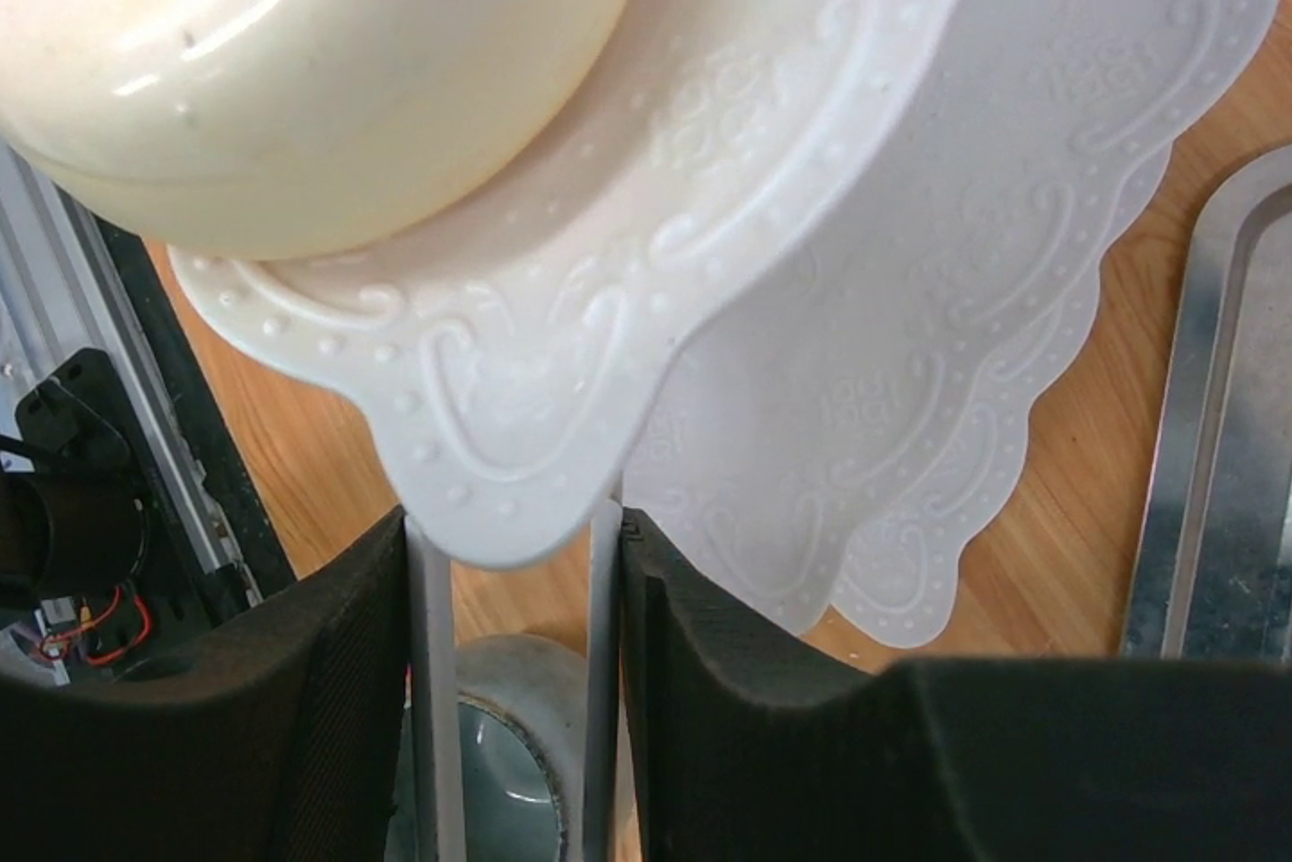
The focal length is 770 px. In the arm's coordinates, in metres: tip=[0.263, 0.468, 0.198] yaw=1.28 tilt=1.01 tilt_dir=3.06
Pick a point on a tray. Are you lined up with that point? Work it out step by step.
Tray: at (1228, 561)
Going straight down, the gripper lands at: (680, 519)
Error right in the image ≈ 0.184 m
Error up in the image ≈ -0.014 m
Image right, in the arm's axes = (cos(yaw), sin(yaw)) = (cos(1.28), sin(1.28)) = (0.287, 0.958)
Image up, in the arm's axes = (-sin(yaw), cos(yaw)) = (-0.958, 0.287)
Move = error right × image right + error up × image up = 0.184 × (0.287, 0.958) + (-0.014) × (-0.958, 0.287) = (0.066, 0.172) m
New position = tip + move = (0.263, 0.468) + (0.066, 0.172) = (0.329, 0.640) m
Distance to move = √(0.066² + 0.172²) = 0.184 m
Lined up (within 0.02 m)? 0.184 ≥ 0.02, so no
